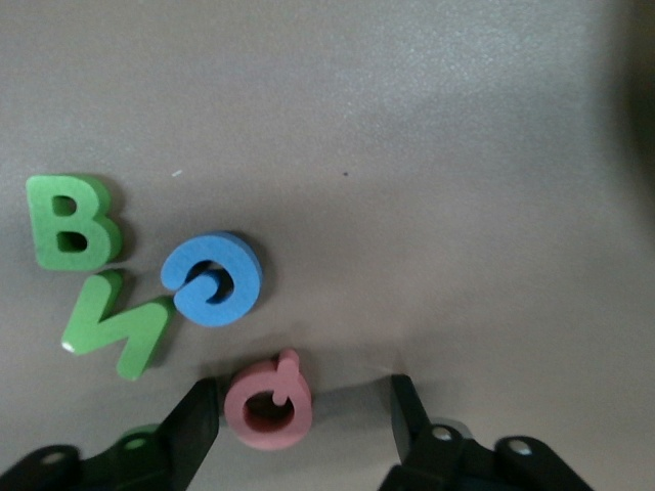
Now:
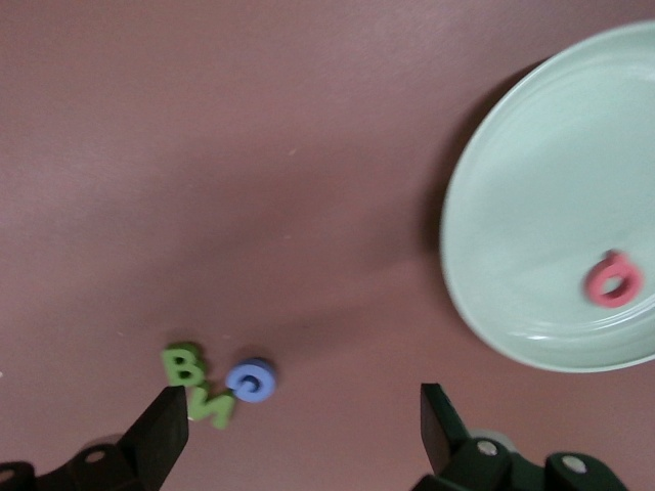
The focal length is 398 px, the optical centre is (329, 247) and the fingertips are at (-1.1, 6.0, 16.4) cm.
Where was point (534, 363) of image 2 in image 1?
out of view
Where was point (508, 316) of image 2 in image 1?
out of view
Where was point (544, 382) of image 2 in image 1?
out of view
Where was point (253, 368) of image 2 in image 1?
[221, 246]
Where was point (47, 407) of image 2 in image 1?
out of view
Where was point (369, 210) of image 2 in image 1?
out of view
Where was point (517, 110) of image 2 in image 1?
out of view
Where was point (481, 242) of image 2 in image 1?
out of view
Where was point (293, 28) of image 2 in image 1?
out of view
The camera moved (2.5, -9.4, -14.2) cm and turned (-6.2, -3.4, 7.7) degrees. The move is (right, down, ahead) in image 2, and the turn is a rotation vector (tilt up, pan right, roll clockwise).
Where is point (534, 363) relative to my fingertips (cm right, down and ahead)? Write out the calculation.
Match in image 1: out of view, so can't triangulate
Depth by eye ≈ 24.8 cm
Right of the camera ≈ 12.9 cm
Down from the camera ≈ 7.4 cm
From the fingertips = (right, down, depth) − fingertips = (12.9, 7.4, 24.8) − (-1.1, 6.0, 16.4) = (14.0, 1.4, 8.4) cm
Would closing now pinch that exact spot? no
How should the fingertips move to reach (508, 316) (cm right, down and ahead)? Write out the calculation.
Match in image 1: out of view, so can't triangulate
Depth by eye ≈ 25.4 cm
Right of the camera = (x − centre x) × depth / focal length = (508 − 329) × 25.4 / 398 = 11.4 cm
Down from the camera = (y − centre y) × depth / focal length = (316 − 247) × 25.4 / 398 = 4.4 cm
From the fingertips = (right, down, depth) − fingertips = (11.4, 4.4, 25.4) − (-1.1, 6.0, 16.4) = (12.5, -1.6, 9.0) cm
Would closing now pinch that exact spot? no
